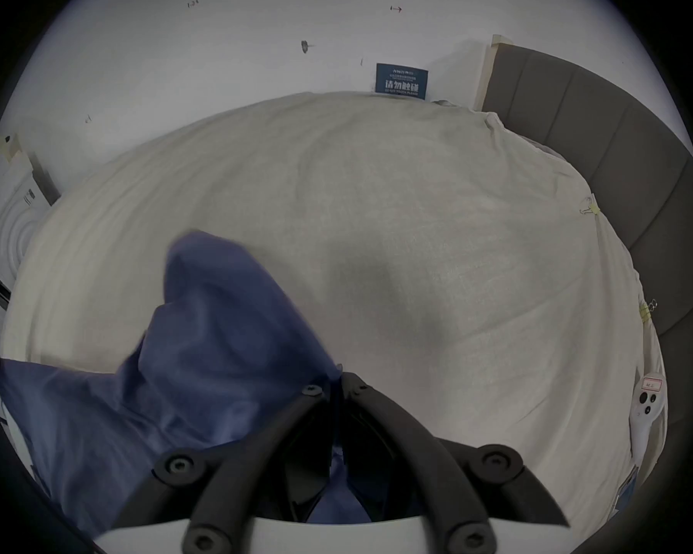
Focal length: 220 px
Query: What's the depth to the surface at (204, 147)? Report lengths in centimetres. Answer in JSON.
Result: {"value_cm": 29.0}
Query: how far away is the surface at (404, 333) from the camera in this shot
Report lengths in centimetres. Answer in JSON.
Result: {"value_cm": 12.8}
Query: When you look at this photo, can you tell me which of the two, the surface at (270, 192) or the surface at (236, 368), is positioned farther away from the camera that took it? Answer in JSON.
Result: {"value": "surface at (270, 192)"}
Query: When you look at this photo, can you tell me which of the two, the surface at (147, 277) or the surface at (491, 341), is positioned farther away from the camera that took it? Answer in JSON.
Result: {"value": "surface at (147, 277)"}
